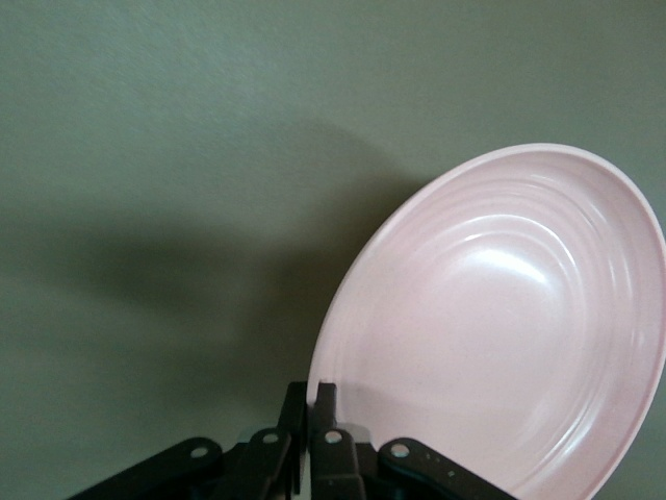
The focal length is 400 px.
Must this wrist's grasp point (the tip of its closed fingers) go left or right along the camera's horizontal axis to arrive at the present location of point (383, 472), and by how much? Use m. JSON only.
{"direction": "right", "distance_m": 0.023}

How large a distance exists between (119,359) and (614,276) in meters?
0.254

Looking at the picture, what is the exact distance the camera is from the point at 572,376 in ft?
0.688

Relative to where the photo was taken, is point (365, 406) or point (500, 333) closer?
point (365, 406)

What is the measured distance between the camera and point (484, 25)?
0.233m

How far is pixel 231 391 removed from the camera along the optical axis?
22.7 centimetres

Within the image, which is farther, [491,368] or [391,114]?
[391,114]

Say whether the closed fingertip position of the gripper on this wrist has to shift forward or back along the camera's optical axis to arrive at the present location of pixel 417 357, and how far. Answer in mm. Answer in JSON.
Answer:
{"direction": "forward", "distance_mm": 19}

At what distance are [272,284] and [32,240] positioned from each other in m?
0.112

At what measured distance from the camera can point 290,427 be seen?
0.417 ft

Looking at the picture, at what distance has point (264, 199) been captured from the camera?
21.1 centimetres

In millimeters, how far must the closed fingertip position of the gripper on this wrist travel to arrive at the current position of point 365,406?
24

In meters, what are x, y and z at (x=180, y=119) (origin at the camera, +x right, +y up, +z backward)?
(-0.073, 0.063, -0.188)

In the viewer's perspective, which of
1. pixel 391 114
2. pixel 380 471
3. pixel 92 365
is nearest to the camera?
pixel 380 471

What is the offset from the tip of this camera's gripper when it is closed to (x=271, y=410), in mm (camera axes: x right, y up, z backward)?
(-28, -30, -73)

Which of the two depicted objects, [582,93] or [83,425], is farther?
[582,93]

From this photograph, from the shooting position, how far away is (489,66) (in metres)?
0.240

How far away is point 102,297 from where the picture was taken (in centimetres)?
19.3

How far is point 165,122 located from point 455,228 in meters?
0.144

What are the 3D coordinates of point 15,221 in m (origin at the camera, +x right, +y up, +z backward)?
(-0.140, 0.014, -0.174)

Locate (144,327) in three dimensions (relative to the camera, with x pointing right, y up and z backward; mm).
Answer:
(-97, -37, -203)

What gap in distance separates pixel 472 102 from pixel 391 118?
0.056 meters

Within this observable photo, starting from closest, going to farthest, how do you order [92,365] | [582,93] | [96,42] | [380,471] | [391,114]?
[380,471], [96,42], [92,365], [391,114], [582,93]

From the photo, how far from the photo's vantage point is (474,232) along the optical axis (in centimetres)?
19.2

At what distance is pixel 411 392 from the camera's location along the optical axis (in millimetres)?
183

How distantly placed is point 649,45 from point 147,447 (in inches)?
16.22
